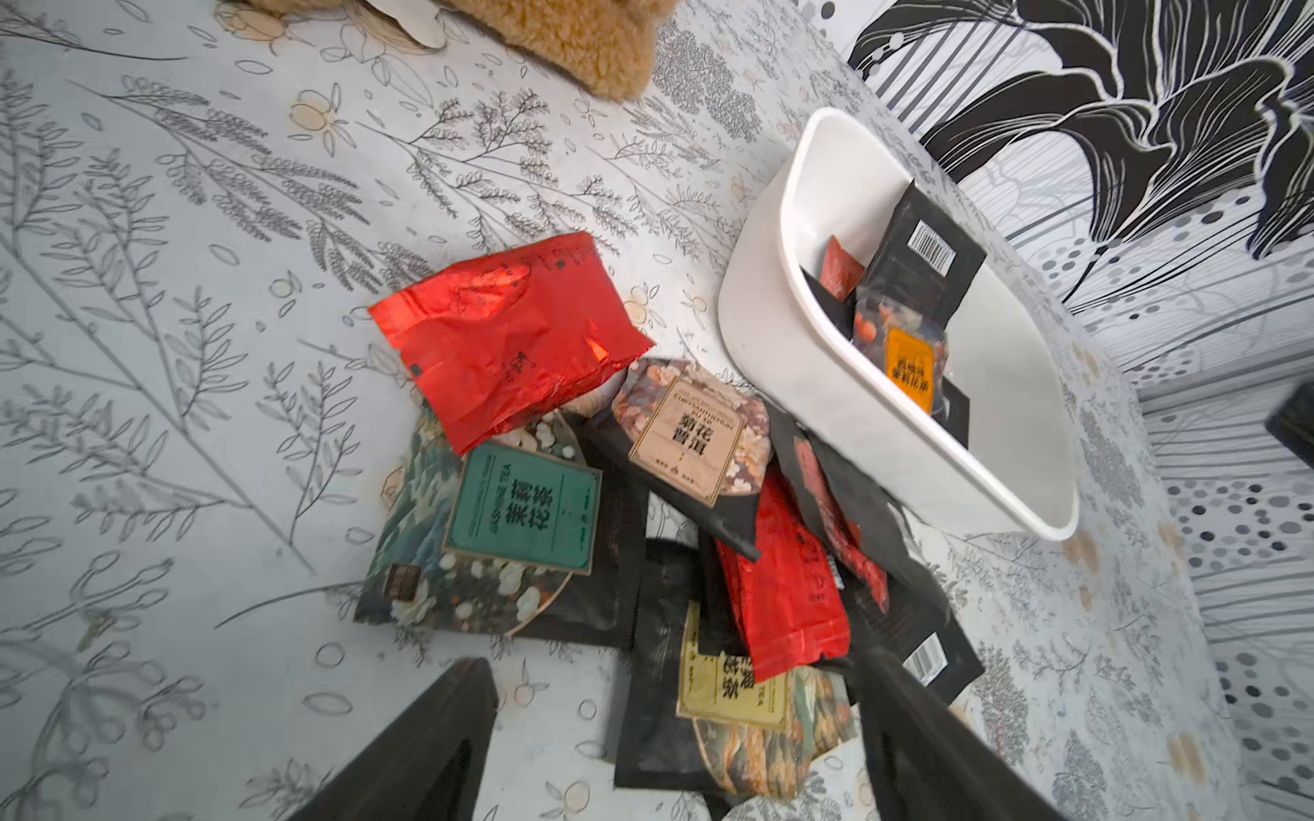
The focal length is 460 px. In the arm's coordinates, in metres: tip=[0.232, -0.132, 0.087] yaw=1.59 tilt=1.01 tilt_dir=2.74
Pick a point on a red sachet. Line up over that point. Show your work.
Red sachet: pixel (513, 332)
Where the gripper would land: (539, 658)
Error right in the image ≈ -0.028 m
Error up in the image ≈ 0.098 m
Image right, in the arm's axes = (cos(yaw), sin(yaw)) = (cos(1.59), sin(1.59)) = (-0.019, 1.000)
Image up, in the arm's axes = (-sin(yaw), cos(yaw)) = (-1.000, -0.019)
Move = error right * image right + error up * image up = -0.028 * (-0.019, 1.000) + 0.098 * (-1.000, -0.019) = (-0.097, -0.030) m
Goal = tip + move = (0.232, -0.132) + (-0.097, -0.030) = (0.135, -0.162) m
Length of the move = sqrt((-0.097)^2 + (-0.030)^2) = 0.102 m
Lined up to begin with (within 0.02 m)? 0.102 >= 0.02, so no
